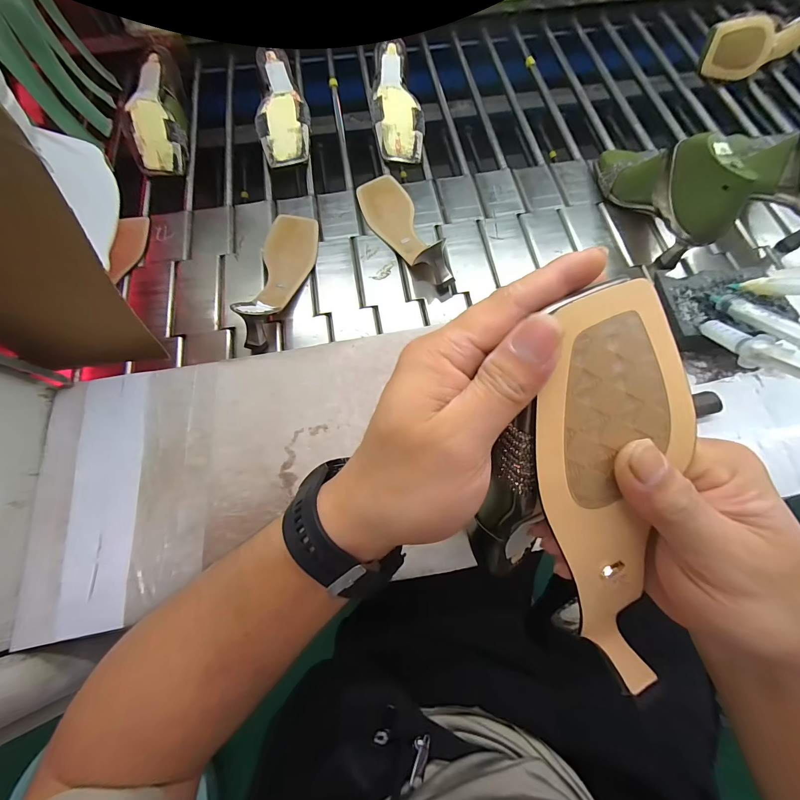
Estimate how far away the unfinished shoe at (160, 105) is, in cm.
55.7
